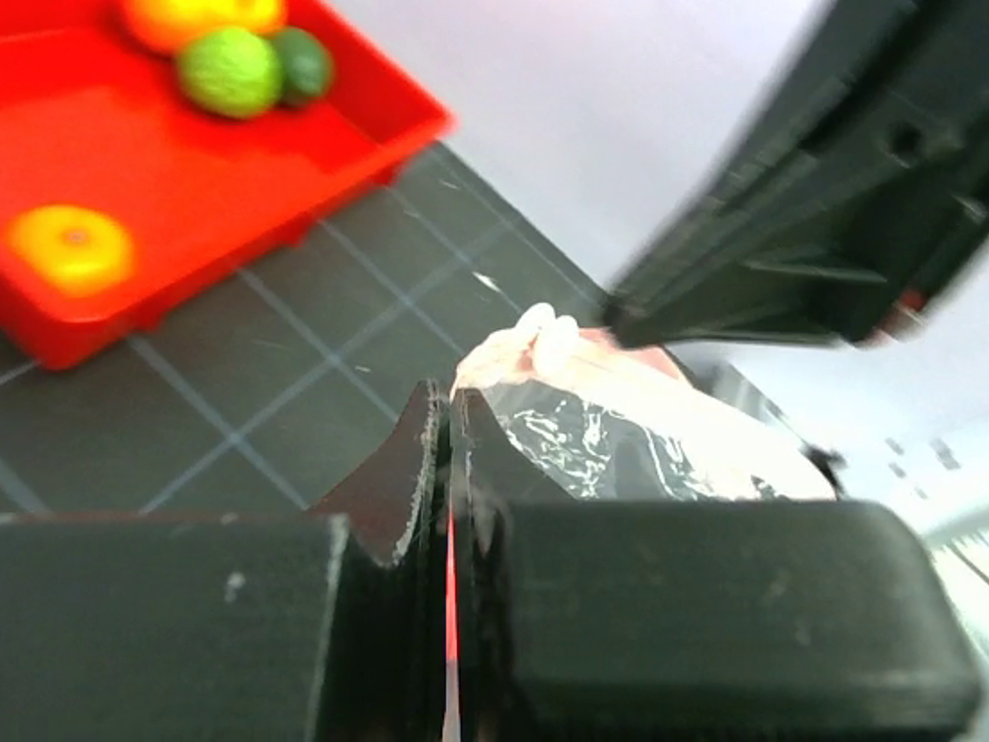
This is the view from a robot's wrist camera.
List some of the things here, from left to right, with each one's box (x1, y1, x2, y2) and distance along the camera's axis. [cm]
1. orange fruit: [5, 204, 134, 298], 38.9 cm
2. green lime: [176, 27, 283, 118], 57.0 cm
3. green lime: [271, 27, 333, 108], 63.5 cm

